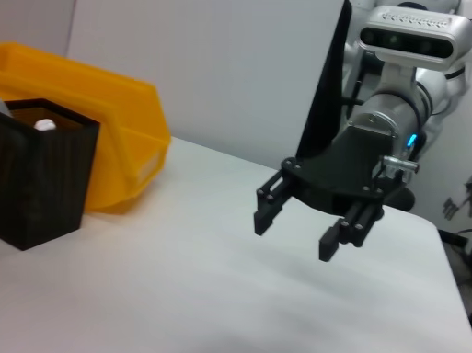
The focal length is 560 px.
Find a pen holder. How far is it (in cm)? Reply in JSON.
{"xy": [32, 173], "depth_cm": 46.0}
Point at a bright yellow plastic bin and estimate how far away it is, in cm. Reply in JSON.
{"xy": [128, 101], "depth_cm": 66.6}
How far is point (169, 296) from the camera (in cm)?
47.5
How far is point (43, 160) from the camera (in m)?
0.461
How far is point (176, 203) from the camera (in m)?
0.658
